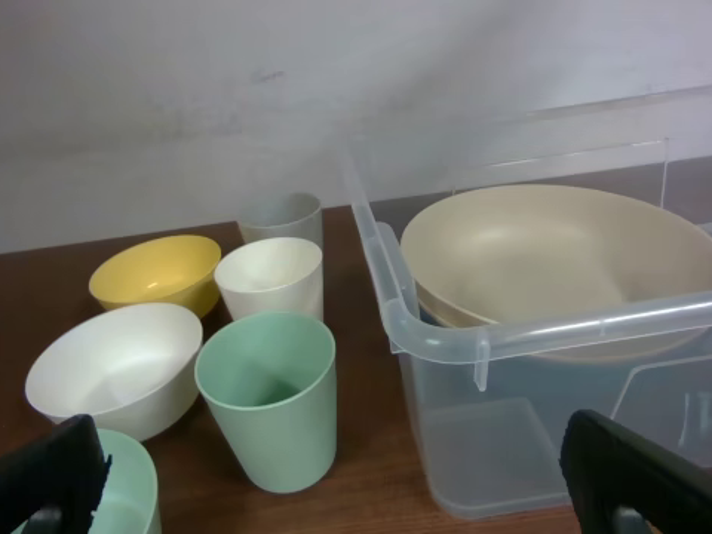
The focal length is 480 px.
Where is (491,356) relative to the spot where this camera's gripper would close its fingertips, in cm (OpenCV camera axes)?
(5.1, -0.3, 7.1)

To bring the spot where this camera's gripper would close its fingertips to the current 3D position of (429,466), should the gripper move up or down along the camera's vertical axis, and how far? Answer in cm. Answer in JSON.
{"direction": "down", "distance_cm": 6.4}

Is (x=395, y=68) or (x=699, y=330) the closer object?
(x=699, y=330)

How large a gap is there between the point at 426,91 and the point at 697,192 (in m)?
0.290

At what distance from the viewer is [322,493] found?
26.6 centimetres

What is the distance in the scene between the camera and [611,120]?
40.9 centimetres

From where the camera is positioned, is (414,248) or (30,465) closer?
(30,465)

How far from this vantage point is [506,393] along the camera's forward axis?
191 mm

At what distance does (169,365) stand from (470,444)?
0.252m

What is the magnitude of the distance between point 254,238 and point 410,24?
305mm

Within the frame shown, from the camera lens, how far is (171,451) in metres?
0.303

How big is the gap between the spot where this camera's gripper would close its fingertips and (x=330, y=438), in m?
0.179

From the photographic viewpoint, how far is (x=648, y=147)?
0.424m

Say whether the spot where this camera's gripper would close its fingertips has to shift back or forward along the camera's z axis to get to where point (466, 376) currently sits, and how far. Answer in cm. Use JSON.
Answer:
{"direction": "forward", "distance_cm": 8.8}

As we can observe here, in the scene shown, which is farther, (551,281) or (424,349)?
(551,281)

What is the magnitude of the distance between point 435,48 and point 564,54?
14.9 centimetres

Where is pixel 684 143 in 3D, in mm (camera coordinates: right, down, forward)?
(286, -108, 425)

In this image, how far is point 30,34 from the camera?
1.616ft

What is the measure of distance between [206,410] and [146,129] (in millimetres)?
367

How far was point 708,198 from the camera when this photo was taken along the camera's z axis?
0.455 meters

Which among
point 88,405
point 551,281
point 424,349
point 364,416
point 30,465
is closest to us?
point 30,465

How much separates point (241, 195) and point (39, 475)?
0.548m

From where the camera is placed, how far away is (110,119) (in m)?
0.540

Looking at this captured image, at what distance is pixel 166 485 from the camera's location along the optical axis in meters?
0.281

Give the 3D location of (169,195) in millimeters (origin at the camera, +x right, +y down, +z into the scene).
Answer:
(-232, -89, 590)

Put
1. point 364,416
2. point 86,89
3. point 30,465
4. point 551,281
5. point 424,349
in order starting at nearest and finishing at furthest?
point 30,465 < point 424,349 < point 364,416 < point 551,281 < point 86,89

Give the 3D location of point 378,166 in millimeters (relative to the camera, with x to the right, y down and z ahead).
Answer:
(19, -83, 401)
